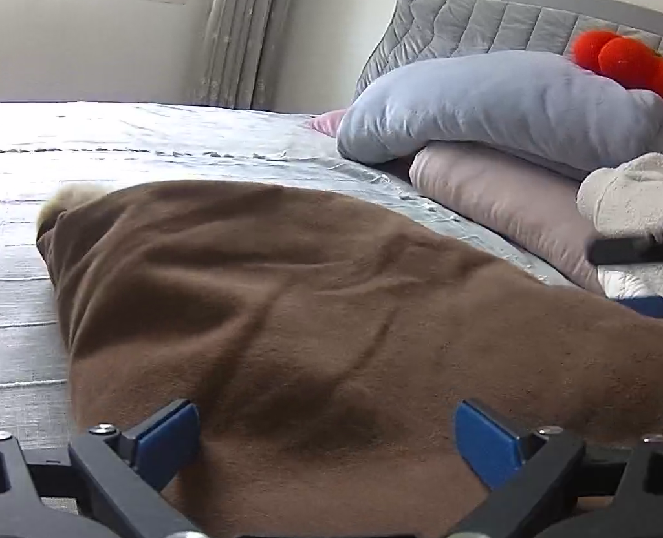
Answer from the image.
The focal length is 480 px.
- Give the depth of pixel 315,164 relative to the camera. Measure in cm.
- 96.8 cm
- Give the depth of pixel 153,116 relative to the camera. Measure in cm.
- 116.1 cm
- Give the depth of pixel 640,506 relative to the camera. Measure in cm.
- 6.0 cm
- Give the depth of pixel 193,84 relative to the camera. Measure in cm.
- 225.5 cm
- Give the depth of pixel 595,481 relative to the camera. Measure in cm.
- 8.4 cm
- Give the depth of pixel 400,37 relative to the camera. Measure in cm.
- 166.7 cm
